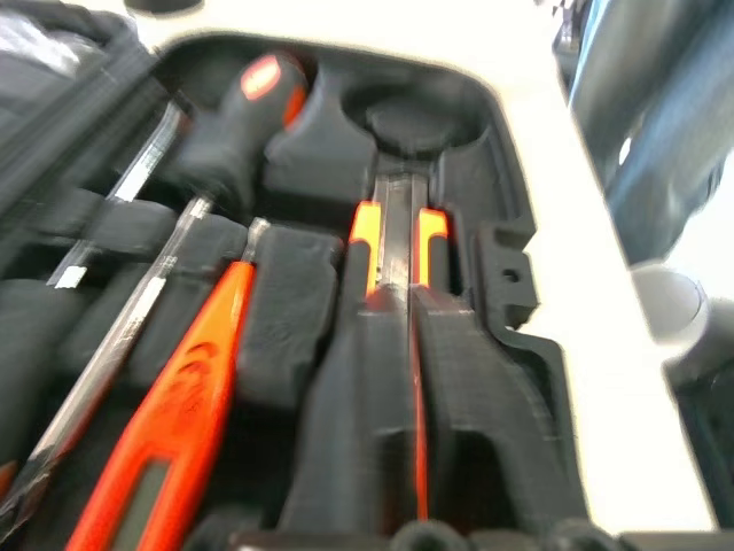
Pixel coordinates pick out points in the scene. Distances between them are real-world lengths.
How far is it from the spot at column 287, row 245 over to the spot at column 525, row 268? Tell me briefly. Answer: Around 65 millimetres, point to point.
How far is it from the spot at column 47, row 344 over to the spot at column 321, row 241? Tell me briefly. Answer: Around 70 millimetres, point to point.
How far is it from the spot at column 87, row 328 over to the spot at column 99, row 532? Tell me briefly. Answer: Around 49 millimetres, point to point.
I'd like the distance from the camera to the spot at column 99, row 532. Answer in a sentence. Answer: I'd say 76 millimetres.
